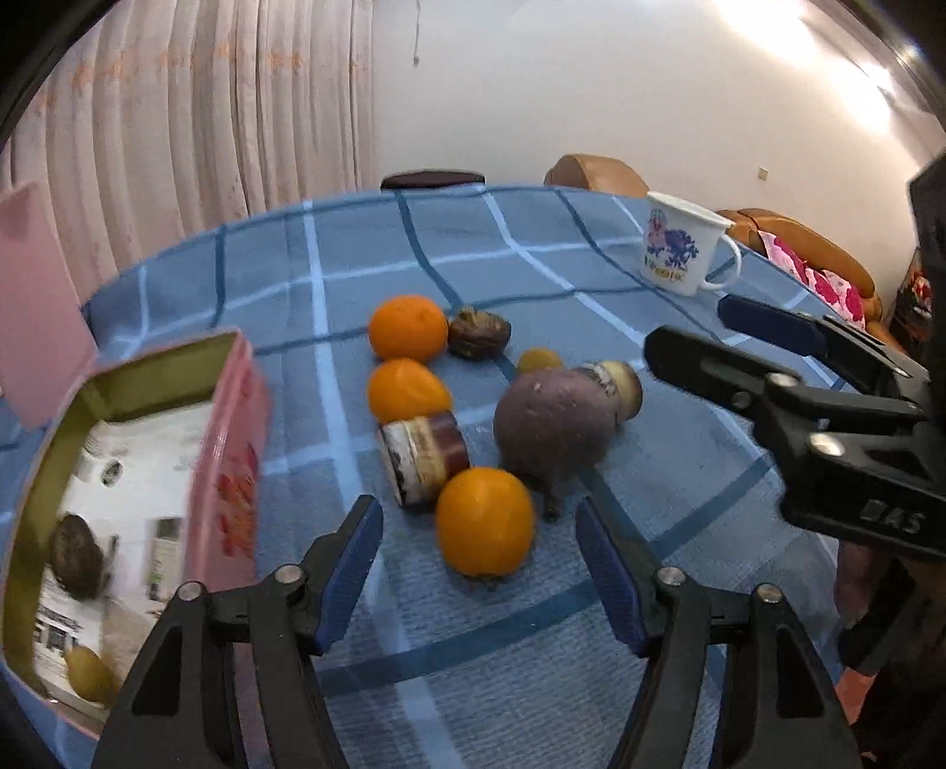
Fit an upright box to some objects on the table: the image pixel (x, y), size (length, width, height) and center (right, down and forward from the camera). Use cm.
- orange fruit: [485, 517], [3.3, 3.1, 3.2], [0.4, 5.3, 12.0] cm

